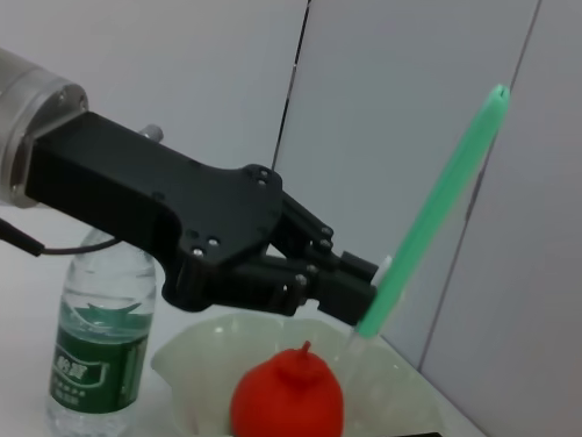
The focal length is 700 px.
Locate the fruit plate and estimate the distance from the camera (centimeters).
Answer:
(189, 367), 54.2 centimeters

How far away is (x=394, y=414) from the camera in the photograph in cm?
55.7

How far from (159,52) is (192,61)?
0.137 ft

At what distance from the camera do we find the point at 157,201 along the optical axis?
1.046 feet

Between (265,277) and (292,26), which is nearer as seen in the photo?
(265,277)

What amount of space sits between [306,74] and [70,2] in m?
0.295

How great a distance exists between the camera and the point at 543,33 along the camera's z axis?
0.580 meters

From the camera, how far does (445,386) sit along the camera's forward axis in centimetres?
65.9

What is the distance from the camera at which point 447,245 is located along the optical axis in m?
0.668

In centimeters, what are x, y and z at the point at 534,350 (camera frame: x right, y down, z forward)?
(19.9, 10.8, 56.5)

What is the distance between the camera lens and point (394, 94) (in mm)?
760

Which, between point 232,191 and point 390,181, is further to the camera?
point 390,181

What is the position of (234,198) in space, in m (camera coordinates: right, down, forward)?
(-0.027, -0.010, 0.339)

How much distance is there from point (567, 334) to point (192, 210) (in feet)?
1.148

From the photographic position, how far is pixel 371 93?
0.800 meters

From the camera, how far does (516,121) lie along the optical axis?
0.599 m

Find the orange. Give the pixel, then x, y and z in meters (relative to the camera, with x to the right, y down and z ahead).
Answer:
[288,409], at (-0.002, 0.136, 0.498)

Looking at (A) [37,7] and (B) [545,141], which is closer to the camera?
(B) [545,141]

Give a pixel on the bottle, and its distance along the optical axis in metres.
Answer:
(100, 344), 0.462 metres

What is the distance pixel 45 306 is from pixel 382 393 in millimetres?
318
